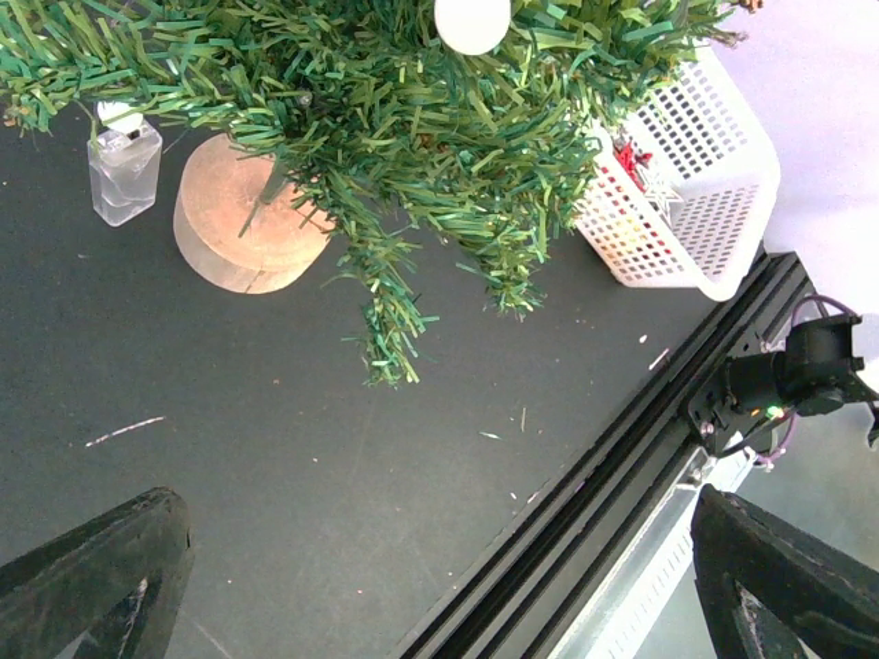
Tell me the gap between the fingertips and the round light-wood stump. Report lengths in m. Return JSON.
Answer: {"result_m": 0.281}
